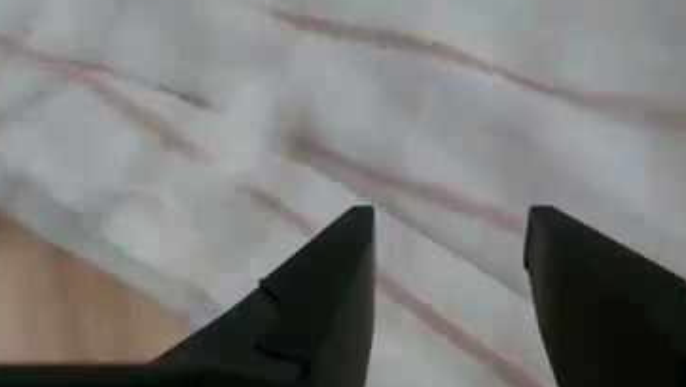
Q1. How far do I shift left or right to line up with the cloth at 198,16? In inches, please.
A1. left 4.1

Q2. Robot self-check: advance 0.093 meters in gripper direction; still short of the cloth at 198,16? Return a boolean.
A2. true

